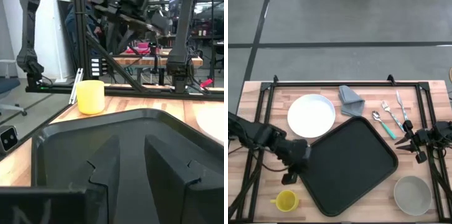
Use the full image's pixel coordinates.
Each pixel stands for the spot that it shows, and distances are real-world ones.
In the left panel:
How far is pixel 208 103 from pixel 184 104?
81 mm

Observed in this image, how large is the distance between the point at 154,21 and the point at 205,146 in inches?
11.42

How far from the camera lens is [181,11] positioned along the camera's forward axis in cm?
65.1

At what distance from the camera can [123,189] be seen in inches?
12.65

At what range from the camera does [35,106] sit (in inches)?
121.31

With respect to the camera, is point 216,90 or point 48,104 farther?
point 48,104

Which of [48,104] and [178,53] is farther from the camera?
[48,104]

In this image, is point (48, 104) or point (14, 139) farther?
point (48, 104)

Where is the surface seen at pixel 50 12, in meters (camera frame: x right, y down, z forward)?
(-1.137, -1.827, 3.732)

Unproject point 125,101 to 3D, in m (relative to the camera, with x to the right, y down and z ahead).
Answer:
(0.051, -0.037, 0.725)

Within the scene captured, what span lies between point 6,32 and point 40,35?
0.699 m

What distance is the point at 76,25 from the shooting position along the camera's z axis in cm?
72.8

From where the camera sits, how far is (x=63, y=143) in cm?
46.6

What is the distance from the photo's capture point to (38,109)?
2.926 meters

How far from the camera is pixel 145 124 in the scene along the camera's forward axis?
539 millimetres

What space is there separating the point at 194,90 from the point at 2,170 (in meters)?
0.638

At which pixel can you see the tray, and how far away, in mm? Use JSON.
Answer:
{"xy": [124, 134], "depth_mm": 495}

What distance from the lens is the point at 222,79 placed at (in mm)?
3619
